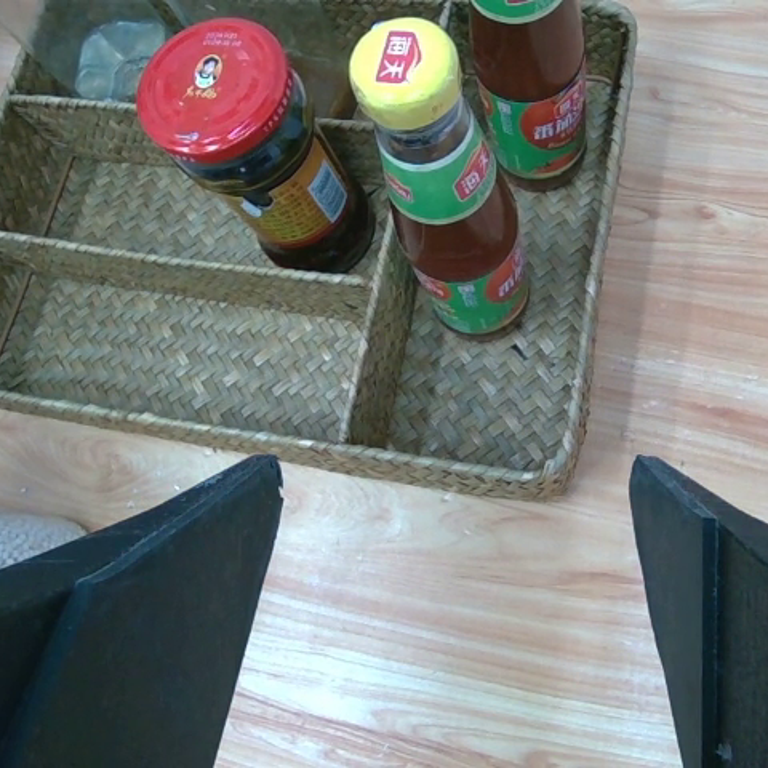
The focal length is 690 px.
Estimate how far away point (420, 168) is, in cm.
22.8
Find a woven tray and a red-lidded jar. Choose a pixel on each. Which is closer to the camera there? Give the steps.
Woven tray: pixel (106, 316), depth ≈ 41.4 cm
Red-lidded jar: pixel (224, 108), depth ≈ 27.2 cm
Comparison: 27.2 < 41.4
Closer to the camera: red-lidded jar
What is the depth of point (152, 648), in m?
0.092
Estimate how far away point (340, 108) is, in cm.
40.7
